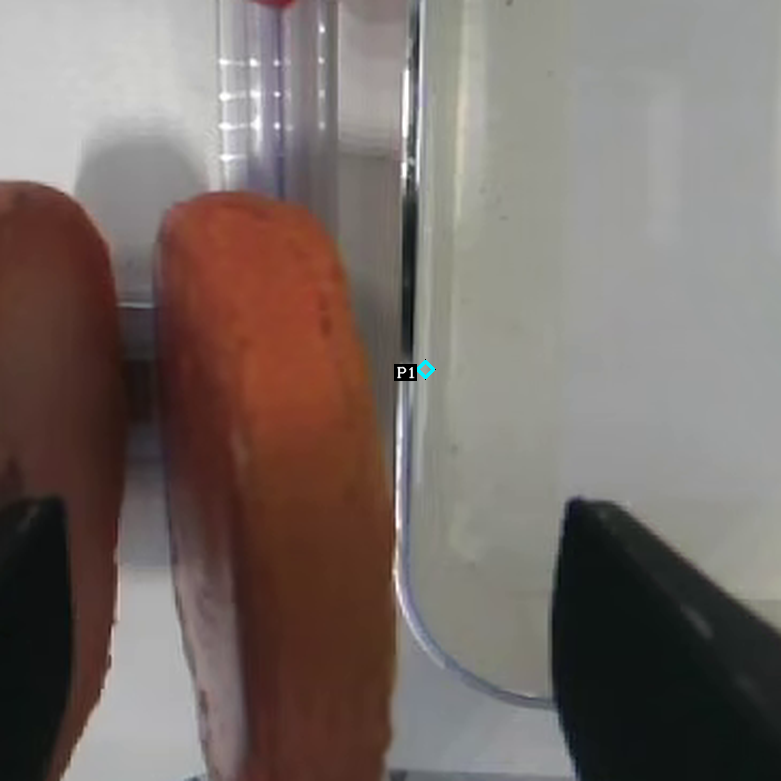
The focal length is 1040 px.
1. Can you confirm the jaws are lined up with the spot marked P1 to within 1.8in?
Yes
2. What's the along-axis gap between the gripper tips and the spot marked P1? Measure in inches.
3.2in
